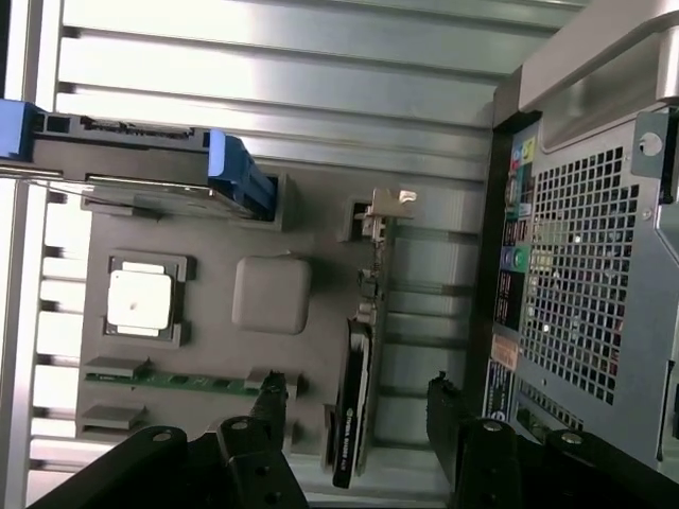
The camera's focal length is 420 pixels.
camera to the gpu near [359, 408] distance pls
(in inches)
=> 9 in
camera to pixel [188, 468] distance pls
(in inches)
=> 4 in
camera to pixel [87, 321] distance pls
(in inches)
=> 12 in
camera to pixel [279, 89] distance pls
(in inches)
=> 12 in
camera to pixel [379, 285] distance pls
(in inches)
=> 9 in
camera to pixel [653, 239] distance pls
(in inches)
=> 6 in
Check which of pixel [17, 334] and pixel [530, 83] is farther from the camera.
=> pixel [17, 334]
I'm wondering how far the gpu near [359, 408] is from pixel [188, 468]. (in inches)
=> 6 in
